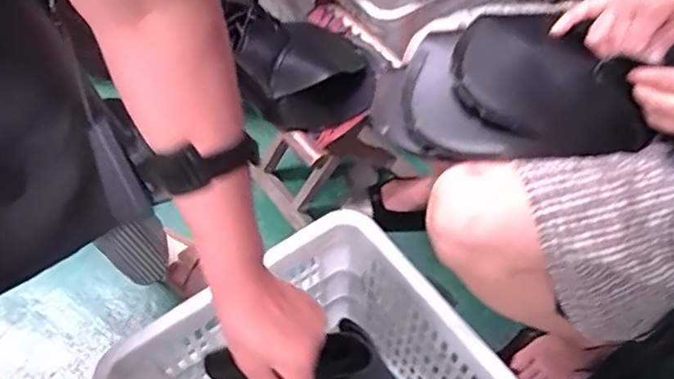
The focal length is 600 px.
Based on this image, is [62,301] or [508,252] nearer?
[508,252]

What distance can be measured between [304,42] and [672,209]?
544 millimetres

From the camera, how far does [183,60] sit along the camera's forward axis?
1.160ft

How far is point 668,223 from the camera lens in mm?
523

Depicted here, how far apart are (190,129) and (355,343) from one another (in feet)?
0.852

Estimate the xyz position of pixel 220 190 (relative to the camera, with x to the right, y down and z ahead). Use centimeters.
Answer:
(-7.9, 0.1, 40.9)

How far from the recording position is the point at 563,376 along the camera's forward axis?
84.0 centimetres

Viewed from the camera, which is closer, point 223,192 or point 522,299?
point 223,192

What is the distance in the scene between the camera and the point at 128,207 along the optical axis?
0.419 meters

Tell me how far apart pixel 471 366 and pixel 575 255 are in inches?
7.68

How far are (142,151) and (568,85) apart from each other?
391 millimetres

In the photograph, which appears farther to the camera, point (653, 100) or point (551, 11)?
point (551, 11)

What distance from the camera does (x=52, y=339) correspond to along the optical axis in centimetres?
93.0

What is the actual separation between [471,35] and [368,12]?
42.1 cm

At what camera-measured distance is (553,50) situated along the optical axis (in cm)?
57.8

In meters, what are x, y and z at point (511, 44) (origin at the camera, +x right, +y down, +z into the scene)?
(0.166, -0.136, 0.579)

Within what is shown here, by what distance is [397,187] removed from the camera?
1038 mm

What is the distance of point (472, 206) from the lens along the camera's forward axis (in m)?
0.525

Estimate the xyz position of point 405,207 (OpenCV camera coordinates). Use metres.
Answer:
(0.116, 0.031, 1.019)

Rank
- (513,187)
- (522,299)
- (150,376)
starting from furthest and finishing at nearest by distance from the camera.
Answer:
(150,376) > (522,299) > (513,187)

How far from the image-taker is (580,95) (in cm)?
57.0

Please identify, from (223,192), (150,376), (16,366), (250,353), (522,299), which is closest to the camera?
(223,192)

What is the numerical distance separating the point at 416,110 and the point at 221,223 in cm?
23.9
